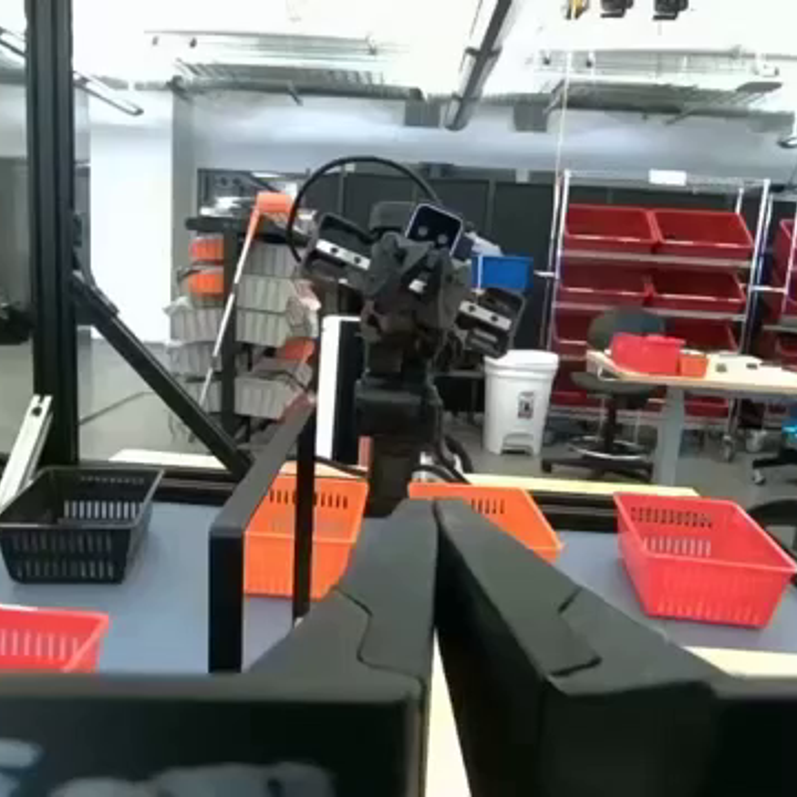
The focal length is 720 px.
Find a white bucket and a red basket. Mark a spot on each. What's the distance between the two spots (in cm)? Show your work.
White bucket: pixel (521, 373), depth ≈ 413.8 cm
Red basket: pixel (702, 233), depth ≈ 424.8 cm
Gap in the image plane ≈ 139.4 cm
Depth gap = 424.8 - 413.8 = 11.0 cm
Total distance = √(gap in the image plane² + depth gap²) = √(139.4² + 11.0²) = 139.8 cm
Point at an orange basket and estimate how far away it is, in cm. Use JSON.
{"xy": [339, 505], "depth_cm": 67.8}
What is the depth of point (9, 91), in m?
4.234
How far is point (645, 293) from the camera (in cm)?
421.4
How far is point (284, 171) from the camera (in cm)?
478.5
